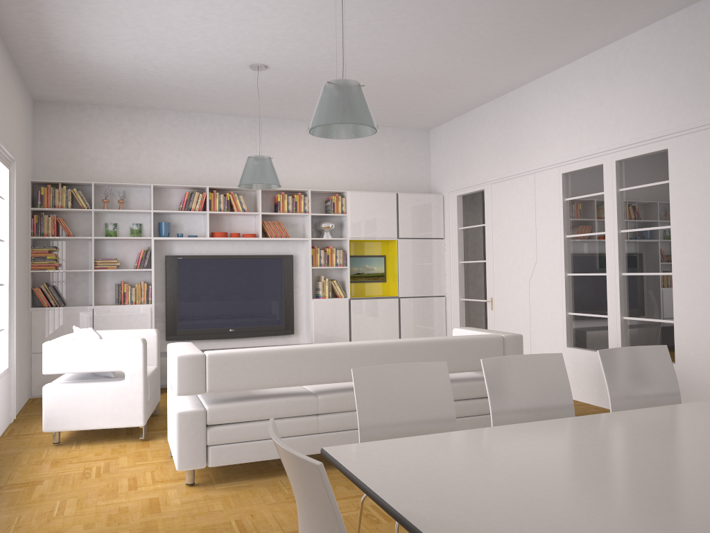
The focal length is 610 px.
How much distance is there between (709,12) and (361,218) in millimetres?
4716

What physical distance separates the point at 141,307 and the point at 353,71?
3.74 m

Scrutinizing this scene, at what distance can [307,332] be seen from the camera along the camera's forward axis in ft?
27.3

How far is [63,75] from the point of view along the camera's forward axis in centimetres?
655

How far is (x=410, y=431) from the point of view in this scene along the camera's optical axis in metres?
2.73

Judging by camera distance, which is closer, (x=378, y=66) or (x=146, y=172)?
(x=378, y=66)

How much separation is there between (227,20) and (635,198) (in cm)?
398

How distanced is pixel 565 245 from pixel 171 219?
15.7ft

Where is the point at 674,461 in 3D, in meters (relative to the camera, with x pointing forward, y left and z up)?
(1.98, -1.03, -0.67)

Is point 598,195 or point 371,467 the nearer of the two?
point 371,467

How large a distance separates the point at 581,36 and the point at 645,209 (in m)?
1.69

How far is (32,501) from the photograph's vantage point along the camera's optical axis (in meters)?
3.73

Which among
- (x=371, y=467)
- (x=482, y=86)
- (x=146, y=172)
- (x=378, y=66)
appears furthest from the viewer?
(x=146, y=172)

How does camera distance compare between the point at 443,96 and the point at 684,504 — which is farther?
the point at 443,96

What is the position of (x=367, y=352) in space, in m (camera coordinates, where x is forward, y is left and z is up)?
(4.33, -0.09, -0.70)

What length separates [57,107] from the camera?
7.51 m

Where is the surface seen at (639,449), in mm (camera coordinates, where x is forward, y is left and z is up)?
(2119, -981, -674)

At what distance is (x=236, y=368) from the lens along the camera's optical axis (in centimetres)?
400

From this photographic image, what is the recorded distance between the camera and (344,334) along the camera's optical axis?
27.3 feet

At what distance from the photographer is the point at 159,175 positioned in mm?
7906

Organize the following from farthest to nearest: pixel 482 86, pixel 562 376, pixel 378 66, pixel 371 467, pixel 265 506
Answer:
pixel 482 86, pixel 378 66, pixel 265 506, pixel 562 376, pixel 371 467

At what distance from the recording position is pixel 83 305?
7.37 m

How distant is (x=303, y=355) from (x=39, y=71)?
177 inches
